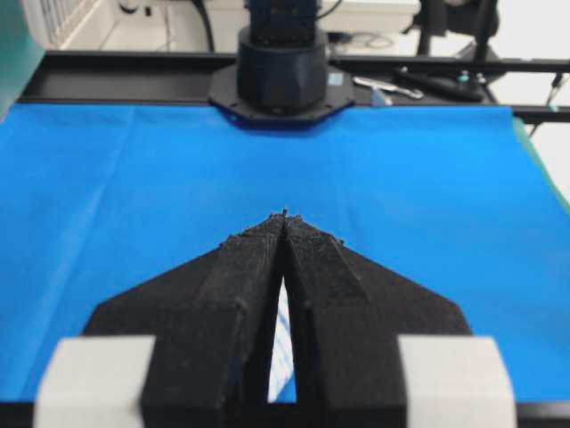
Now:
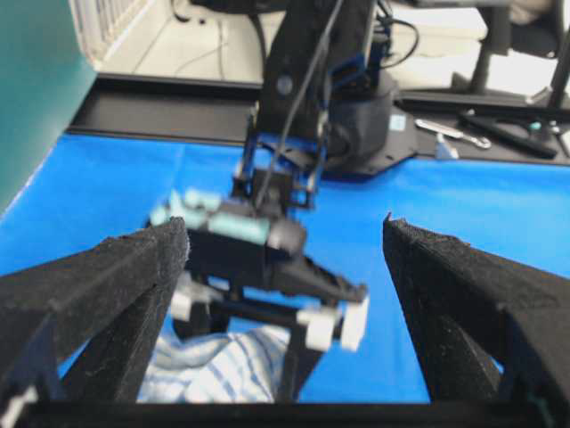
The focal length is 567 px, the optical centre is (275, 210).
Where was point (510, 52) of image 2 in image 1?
[448, 33]
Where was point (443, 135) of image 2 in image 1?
[379, 88]
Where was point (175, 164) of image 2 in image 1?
[126, 124]
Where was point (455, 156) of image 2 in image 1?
[389, 103]
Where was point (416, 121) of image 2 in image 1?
[353, 79]
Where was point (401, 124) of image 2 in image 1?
[339, 80]
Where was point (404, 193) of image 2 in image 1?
[344, 137]
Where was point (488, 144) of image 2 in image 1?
[420, 95]
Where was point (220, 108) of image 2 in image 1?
[168, 76]
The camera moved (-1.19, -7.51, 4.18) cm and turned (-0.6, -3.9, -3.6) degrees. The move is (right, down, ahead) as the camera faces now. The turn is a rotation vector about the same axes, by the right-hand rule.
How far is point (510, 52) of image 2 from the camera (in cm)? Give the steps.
In image 1: (448, 33)
Lens distortion: small
With the camera's turn undone = (448, 33) rotated by (0.6, 3.9, 3.6) degrees = (503, 35)
Disparity in y = 35 - 52 = -17 px
Pixels from centre = 35 - 210 = -175 px
Depth = (focal length * move down - pixels from centre * move ahead) / disparity = (567 * (-7.51) - (-175) * 4.18) / (-17) = (-4258.17 - (-731.5)) / (-17) = -3526.67 / (-17) = 207.5 cm
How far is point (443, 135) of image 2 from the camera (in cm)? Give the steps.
In image 1: (379, 88)
Lens distortion: small
With the camera's turn undone = (379, 88) rotated by (0.6, 3.9, 3.6) degrees = (428, 88)
Disparity in y = 88 - 135 = -47 px
Pixels from centre = 88 - 210 = -122 px
Depth = (focal length * move down - pixels from centre * move ahead) / disparity = (567 * (-7.51) - (-122) * 4.18) / (-47) = (-4258.17 - (-509.96)) / (-47) = -3748.21 / (-47) = 79.7 cm
